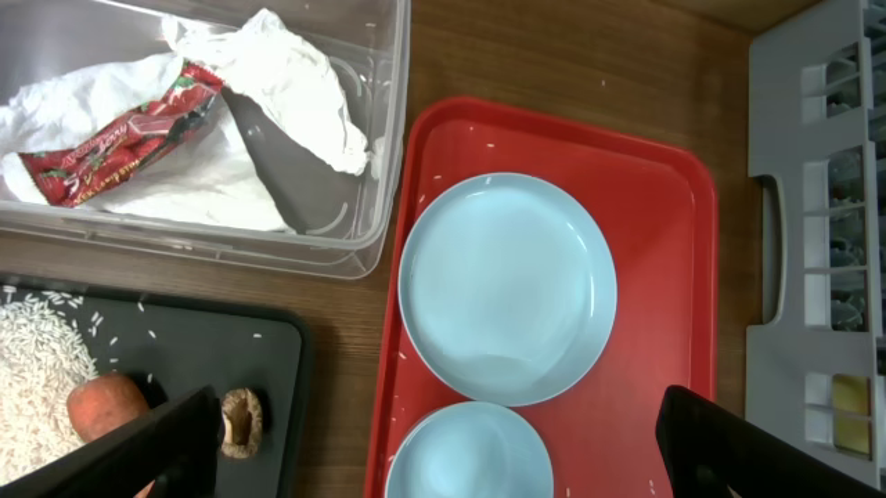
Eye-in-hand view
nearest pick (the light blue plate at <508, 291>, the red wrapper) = red wrapper
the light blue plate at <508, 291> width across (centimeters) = 18.2
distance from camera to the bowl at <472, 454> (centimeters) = 34.2
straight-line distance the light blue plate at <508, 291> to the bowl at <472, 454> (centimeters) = 13.0
